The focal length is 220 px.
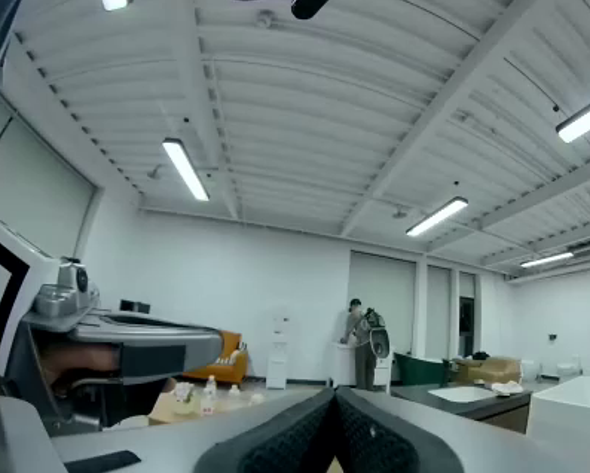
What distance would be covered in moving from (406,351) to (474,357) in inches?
56.06

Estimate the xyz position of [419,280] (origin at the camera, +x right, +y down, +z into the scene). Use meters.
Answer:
(2.457, 0.813, 3.957)

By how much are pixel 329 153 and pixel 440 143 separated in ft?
3.708

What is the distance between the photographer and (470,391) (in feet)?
2.775

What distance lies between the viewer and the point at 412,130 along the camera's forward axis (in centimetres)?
177.9

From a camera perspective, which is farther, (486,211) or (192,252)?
(192,252)

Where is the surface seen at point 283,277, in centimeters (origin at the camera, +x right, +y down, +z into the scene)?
(-21.1, 68.2, 379.1)

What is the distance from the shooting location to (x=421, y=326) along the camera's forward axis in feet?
11.902

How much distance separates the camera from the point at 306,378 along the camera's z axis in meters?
3.223

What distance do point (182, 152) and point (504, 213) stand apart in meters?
3.869

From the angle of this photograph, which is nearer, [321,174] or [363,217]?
[321,174]

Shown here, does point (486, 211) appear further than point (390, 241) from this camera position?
No

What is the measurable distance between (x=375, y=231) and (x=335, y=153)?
2.076 metres

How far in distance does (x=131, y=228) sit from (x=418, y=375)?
5.512 metres

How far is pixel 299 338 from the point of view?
3.454 metres

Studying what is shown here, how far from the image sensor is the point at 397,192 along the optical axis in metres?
2.764

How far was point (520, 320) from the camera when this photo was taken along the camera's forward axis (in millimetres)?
3419

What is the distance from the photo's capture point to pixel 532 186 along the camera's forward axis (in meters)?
1.798

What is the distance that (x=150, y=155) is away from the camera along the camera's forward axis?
2.818 meters

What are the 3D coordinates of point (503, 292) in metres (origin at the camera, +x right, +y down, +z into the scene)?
(5.002, 1.159, 3.941)

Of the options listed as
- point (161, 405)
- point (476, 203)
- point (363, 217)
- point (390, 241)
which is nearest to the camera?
point (161, 405)

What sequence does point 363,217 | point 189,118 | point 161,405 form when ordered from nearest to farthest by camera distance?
point 161,405, point 189,118, point 363,217

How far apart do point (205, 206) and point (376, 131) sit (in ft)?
10.041
